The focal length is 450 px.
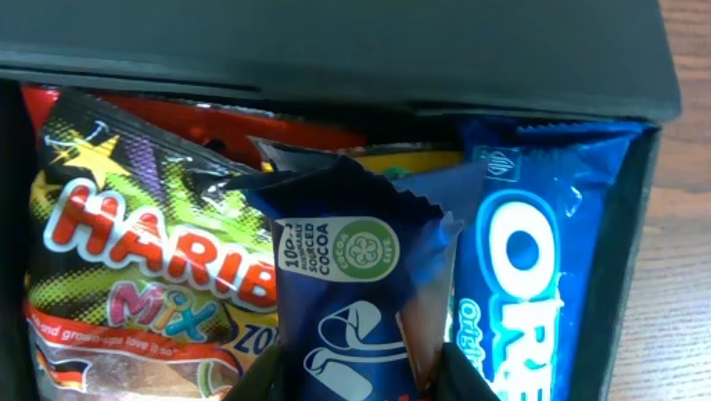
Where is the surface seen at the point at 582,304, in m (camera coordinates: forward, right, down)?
(0.145, 0.074, 0.034)

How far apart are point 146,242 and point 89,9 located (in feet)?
0.230

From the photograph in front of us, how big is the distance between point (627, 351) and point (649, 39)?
186 mm

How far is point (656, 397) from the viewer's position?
0.846ft

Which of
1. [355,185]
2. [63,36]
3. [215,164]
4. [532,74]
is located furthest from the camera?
[215,164]

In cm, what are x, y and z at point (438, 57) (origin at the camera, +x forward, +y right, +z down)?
(11.8, 2.2, -3.7)

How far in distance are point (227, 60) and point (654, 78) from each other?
0.395ft

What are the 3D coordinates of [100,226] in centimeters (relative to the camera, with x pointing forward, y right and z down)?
(14.0, -8.0, 0.8)

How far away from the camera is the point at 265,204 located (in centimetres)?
7.2

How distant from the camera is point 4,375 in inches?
5.17

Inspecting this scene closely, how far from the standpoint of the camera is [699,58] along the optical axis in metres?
0.220

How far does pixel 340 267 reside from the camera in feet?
0.230

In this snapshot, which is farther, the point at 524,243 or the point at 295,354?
the point at 524,243

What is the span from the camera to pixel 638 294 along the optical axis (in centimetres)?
24.1

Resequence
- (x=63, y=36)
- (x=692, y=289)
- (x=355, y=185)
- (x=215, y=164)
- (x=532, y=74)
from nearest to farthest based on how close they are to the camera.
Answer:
(x=355, y=185) → (x=63, y=36) → (x=532, y=74) → (x=215, y=164) → (x=692, y=289)

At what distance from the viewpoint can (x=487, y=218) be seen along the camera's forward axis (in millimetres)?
144

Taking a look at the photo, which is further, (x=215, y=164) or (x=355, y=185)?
(x=215, y=164)

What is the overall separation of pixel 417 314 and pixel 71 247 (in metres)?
0.116

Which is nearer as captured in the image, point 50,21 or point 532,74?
point 50,21

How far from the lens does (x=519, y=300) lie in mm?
140

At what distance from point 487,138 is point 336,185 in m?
0.089

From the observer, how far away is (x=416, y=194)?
7.0 centimetres

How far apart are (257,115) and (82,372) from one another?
0.318 ft
